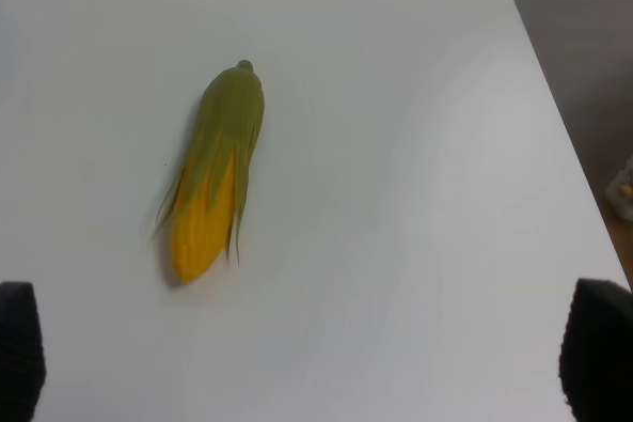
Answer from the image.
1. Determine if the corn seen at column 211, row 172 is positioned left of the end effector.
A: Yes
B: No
A
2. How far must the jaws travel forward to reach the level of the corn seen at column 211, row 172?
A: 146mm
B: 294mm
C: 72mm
B
